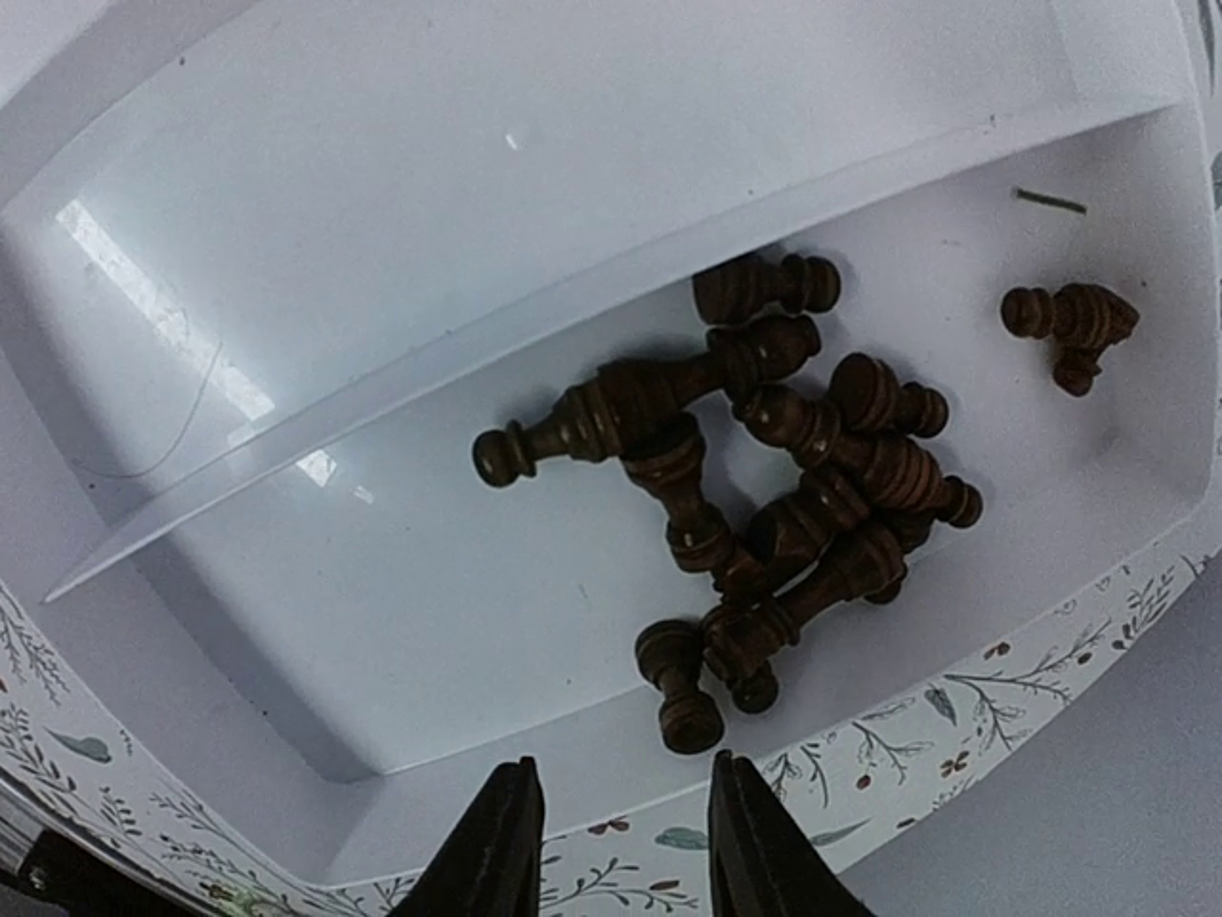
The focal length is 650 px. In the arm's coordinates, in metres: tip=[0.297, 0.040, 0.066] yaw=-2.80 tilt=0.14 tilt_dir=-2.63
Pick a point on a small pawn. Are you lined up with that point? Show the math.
Small pawn: at (669, 644)
Spot straight below the gripper: (584, 583)
Gap right in the picture ≈ 0.019 m
Gap up in the picture ≈ -0.015 m
Picture right, in the arm's axes = (cos(yaw), sin(yaw)) = (cos(-2.80), sin(-2.80)) = (-0.942, -0.335)
Picture up, in the arm's axes = (-sin(yaw), cos(yaw)) = (0.335, -0.942)
Move = gap right * picture right + gap up * picture up = 0.019 * (-0.942, -0.335) + (-0.015) * (0.335, -0.942) = (-0.023, 0.008) m
Goal = tip + move = (0.297, 0.040) + (-0.023, 0.008) = (0.274, 0.048) m
Length of the move = sqrt((-0.023)^2 + 0.008^2) = 0.024 m
Lined up (within 0.02 m)? 0.024 >= 0.02, so no
